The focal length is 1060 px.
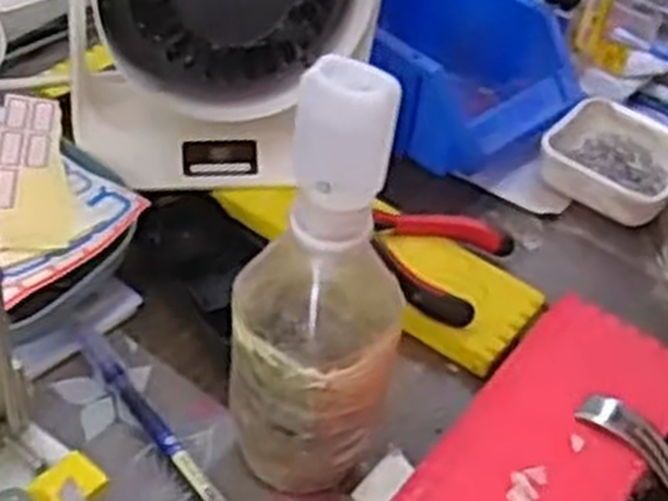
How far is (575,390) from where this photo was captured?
532 mm

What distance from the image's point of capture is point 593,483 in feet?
1.60

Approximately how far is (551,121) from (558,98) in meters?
0.02

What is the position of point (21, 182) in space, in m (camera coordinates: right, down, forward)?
(-0.168, -0.037, 0.562)

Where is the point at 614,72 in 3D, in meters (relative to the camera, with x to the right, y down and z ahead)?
(0.193, -0.123, 0.739)

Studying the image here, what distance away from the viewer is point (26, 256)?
0.52 meters

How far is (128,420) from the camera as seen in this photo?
51.4cm

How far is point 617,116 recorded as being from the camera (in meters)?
0.69

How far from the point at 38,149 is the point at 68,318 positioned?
0.10 metres

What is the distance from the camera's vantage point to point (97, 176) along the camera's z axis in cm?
57.6

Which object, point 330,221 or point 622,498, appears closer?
point 330,221

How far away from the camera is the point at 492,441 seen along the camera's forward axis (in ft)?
1.65

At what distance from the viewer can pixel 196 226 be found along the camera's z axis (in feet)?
1.93

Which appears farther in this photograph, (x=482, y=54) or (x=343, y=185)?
(x=482, y=54)

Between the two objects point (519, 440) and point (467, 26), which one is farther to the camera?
point (467, 26)

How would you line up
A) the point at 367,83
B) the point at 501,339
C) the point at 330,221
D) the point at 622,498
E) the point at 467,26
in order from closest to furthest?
the point at 367,83
the point at 330,221
the point at 622,498
the point at 501,339
the point at 467,26

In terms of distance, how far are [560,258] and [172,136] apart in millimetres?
238

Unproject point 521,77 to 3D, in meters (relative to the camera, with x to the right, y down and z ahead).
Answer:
(0.123, -0.114, 0.700)

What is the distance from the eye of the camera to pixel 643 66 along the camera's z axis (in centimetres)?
74.2

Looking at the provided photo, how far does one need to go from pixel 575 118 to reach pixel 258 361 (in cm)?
33.7

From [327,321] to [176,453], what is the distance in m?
0.12

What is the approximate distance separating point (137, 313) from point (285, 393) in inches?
5.92

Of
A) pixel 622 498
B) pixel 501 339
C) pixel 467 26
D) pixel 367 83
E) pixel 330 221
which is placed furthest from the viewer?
pixel 467 26
